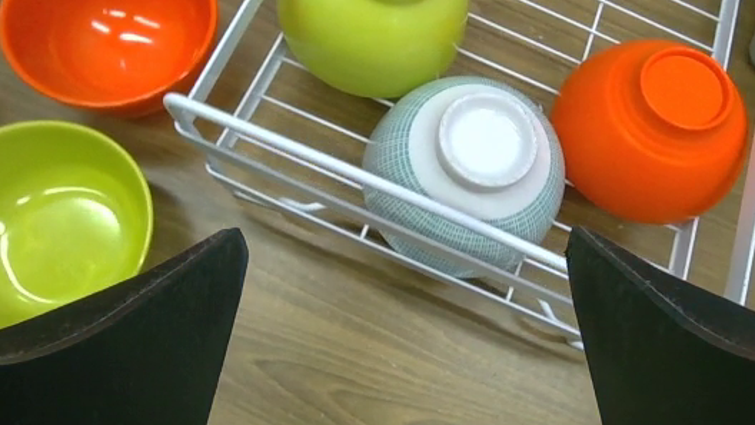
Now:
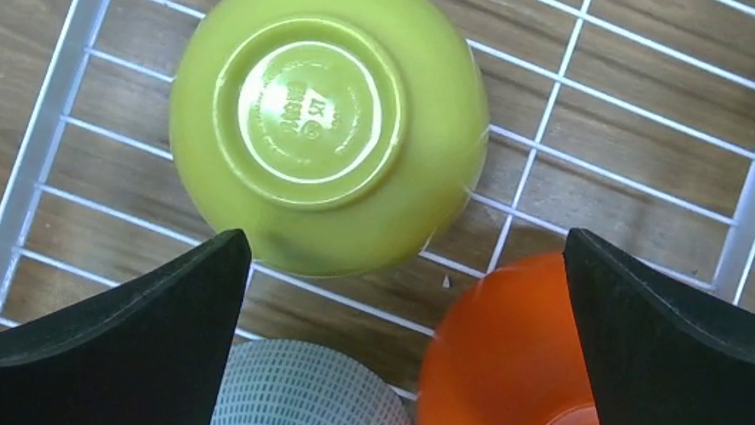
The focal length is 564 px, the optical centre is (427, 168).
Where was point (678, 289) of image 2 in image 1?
on the gripper
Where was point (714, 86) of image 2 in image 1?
[685, 16]
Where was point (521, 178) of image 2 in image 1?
[583, 50]
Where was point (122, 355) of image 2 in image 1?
on the gripper
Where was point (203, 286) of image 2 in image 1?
on the gripper
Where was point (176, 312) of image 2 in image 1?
on the gripper
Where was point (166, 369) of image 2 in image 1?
on the gripper
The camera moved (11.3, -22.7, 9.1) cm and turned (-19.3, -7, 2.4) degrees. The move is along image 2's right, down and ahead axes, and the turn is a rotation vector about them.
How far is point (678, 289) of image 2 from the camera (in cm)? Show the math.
Match in image 1: it moves with the camera, so can't triangulate
Estimated depth ≈ 10.0 cm
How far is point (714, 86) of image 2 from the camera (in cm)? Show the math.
Match in image 1: (685, 16)
Lens distortion: small
Corrected for the turn = (685, 16) rotated by (19.3, 7, -2.4) degrees = (819, -257)
Shift in y = -257 − 86 = -343 px
Pixels from centre = -257 − 168 = -425 px
Depth = (focal length × move down − pixels from centre × move ahead) / shift = (564 × (-22.7) − (-425) × 9.1) / (-343) = (-12802.8 − (-3867.5)) / (-343) = -8935.3 / (-343) = 26.1 cm
